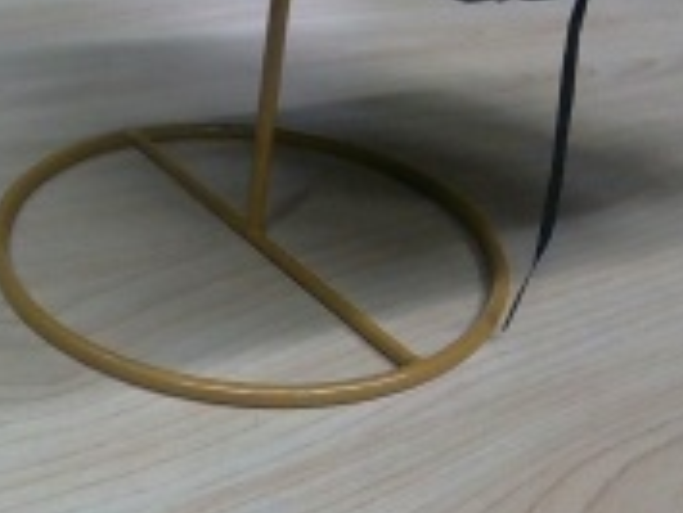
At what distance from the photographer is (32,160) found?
0.295 metres

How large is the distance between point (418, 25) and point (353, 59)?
0.082 m

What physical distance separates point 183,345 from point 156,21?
27.9 centimetres

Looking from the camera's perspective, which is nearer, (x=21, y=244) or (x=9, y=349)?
(x=9, y=349)

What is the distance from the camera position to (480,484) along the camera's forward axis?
194 mm

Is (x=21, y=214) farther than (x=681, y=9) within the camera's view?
No

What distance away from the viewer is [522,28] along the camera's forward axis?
1.699ft

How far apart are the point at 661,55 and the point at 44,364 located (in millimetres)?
419

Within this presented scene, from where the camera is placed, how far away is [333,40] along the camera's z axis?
456 millimetres

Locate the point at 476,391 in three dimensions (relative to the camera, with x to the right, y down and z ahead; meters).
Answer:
(0.035, 0.036, 0.223)

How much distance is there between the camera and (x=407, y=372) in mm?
219

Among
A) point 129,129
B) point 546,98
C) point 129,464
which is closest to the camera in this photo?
point 129,464

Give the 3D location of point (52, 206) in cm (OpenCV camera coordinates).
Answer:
(-9.6, -1.7, 27.0)

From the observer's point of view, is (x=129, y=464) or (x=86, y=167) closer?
(x=129, y=464)

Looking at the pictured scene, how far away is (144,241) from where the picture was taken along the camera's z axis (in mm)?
260

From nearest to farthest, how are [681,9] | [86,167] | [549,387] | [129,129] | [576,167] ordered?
[549,387] < [86,167] < [129,129] < [576,167] < [681,9]

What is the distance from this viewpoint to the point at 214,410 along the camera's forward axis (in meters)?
0.199

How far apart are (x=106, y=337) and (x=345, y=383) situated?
64 millimetres

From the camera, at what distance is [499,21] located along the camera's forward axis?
0.527m

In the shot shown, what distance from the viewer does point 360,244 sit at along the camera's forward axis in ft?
0.911

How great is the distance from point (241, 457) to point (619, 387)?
10.8cm

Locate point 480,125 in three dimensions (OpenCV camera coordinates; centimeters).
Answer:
(5.9, -5.6, 38.3)

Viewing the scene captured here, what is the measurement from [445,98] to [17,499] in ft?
0.969
